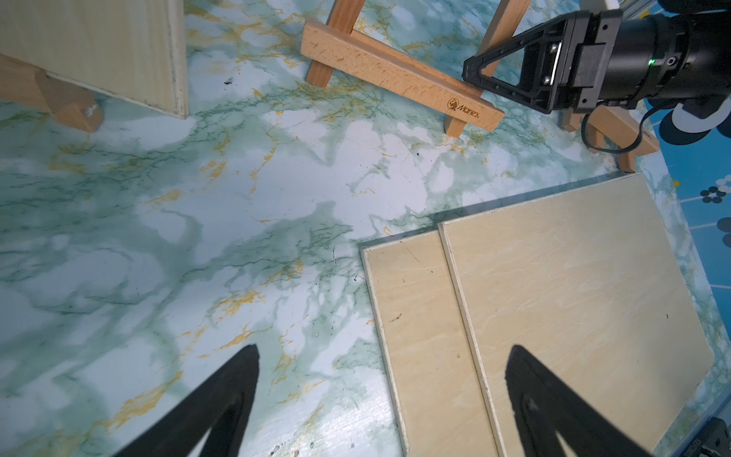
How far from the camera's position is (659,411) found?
13.07 inches

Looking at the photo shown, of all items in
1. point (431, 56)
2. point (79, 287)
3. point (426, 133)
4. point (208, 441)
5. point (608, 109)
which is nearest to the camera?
point (208, 441)

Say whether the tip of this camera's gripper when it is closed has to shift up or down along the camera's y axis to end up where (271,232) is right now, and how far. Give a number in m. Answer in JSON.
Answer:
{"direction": "up", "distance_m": 0.038}

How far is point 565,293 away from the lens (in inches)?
12.01

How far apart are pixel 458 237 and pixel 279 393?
0.644 feet

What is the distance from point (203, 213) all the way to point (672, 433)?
1.997 feet

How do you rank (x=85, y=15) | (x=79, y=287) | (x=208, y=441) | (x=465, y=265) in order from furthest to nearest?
1. (x=465, y=265)
2. (x=79, y=287)
3. (x=85, y=15)
4. (x=208, y=441)

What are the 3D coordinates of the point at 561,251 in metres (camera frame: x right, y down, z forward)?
(0.228, 0.044, 0.318)

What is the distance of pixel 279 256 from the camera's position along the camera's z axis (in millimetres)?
197

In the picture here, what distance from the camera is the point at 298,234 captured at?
0.206 m

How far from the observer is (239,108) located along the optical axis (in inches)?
8.19

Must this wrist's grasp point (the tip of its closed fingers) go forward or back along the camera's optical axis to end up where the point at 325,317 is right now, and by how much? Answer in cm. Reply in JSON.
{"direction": "forward", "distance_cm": 10.6}

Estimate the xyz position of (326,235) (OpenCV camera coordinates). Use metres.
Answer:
(-0.043, 0.016, 0.215)

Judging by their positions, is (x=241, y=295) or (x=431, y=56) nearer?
(x=241, y=295)

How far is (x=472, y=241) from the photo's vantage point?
26.4cm

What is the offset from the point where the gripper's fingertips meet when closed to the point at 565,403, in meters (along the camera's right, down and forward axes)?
(0.050, -0.003, -0.027)

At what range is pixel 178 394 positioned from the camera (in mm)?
157

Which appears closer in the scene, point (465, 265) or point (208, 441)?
point (208, 441)

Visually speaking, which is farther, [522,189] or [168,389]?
[522,189]

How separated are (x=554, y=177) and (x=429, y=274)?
0.255 metres

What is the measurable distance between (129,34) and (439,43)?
0.309m

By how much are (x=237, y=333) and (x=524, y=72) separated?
1.024ft

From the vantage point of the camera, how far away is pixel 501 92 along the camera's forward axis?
0.238m

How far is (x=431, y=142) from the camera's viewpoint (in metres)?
0.283

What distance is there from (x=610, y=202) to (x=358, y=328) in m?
0.426

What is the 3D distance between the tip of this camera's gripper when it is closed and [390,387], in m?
0.138

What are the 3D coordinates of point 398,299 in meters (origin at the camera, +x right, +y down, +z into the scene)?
(0.019, 0.068, 0.222)
